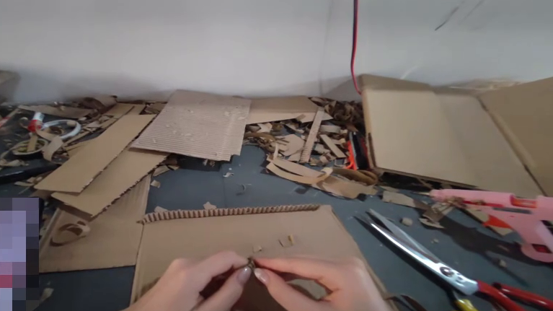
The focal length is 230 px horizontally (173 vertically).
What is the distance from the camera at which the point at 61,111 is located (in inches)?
15.82

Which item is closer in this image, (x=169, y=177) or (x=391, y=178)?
(x=169, y=177)

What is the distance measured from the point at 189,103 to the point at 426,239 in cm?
48.0

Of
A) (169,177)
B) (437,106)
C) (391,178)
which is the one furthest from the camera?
(437,106)

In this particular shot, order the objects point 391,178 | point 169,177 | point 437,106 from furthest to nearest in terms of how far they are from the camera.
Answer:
1. point 437,106
2. point 391,178
3. point 169,177

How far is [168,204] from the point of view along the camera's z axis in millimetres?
295

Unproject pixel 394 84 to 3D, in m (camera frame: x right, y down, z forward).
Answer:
(0.249, -0.211, 0.590)

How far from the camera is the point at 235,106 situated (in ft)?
1.610

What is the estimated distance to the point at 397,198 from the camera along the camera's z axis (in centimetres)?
39.2

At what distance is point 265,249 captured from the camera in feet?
0.876

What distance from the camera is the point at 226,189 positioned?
1.109 feet

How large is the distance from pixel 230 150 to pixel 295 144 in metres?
0.134

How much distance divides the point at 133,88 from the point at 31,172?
323 millimetres

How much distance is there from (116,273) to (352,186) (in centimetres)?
33.2

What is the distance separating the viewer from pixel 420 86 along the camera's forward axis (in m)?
0.607

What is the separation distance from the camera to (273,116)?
0.509 meters

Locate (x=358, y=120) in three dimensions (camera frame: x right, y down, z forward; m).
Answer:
(0.165, -0.099, 0.546)

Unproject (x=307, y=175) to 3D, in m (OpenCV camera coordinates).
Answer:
(0.045, 0.042, 0.392)

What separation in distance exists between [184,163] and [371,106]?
0.384 m

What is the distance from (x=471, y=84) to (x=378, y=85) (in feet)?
0.935

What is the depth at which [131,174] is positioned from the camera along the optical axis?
0.953 ft

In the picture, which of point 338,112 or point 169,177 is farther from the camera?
point 338,112
